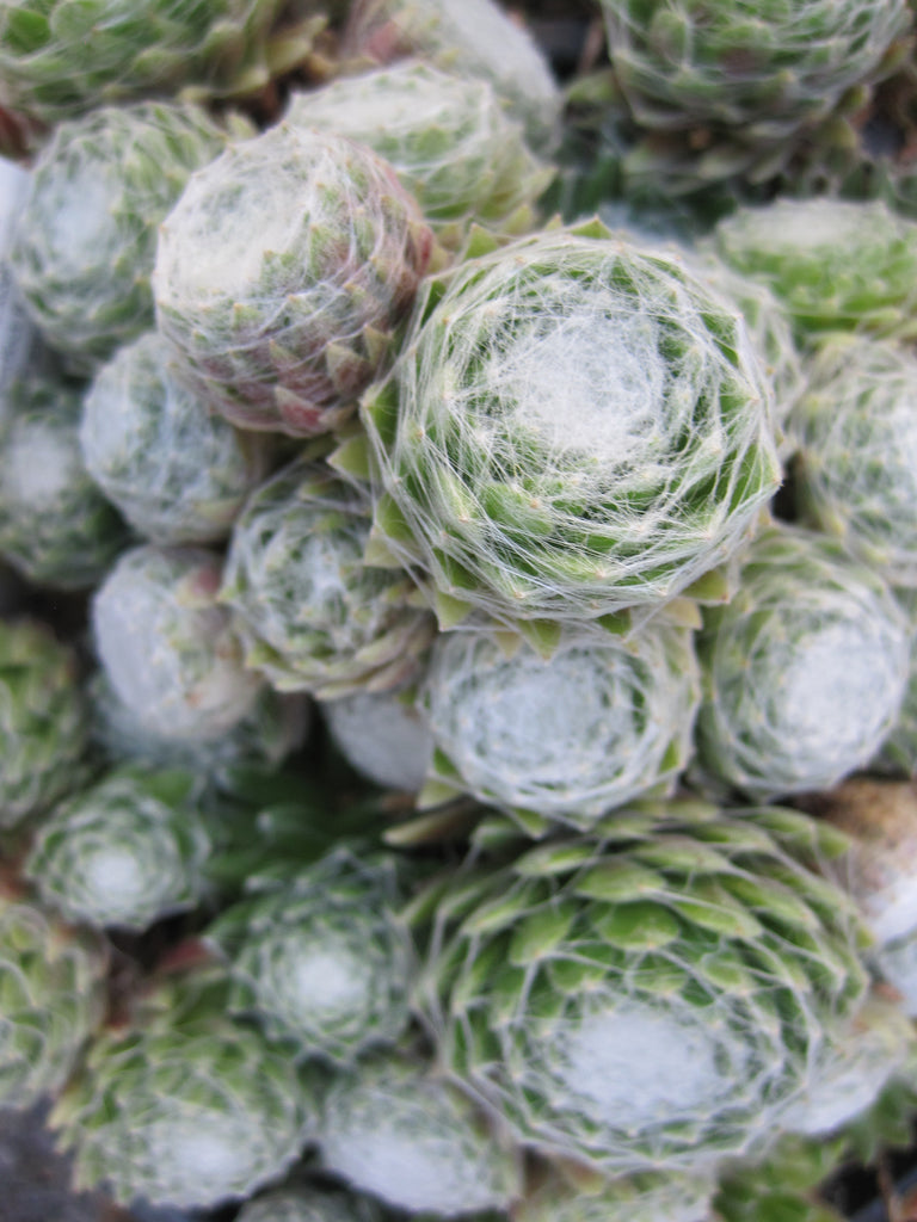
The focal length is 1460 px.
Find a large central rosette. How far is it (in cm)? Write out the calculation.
Pixel: (568, 431)
Edge pixels: (370, 549), (745, 333)
Size in pixels = √((745 - 370)² + (549 - 333)²) = 433 px
Real size ≈ 3.3 cm
Distance from the camera = focal length · real size / size in pixels = 1460 · 3.3 / 433 = 11.1 cm
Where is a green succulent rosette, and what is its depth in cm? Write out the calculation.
Pixel: (647, 983)
Edge pixels: (430, 1020), (863, 936)
Size in pixels = √((863 - 430)² + (1020 - 936)²) = 441 px
Real size ≈ 4.1 cm
Distance from the camera = focal length · real size / size in pixels = 1460 · 4.1 / 441 = 13.6 cm
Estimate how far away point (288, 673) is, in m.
0.14
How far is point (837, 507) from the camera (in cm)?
14.2
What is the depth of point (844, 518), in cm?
14.2
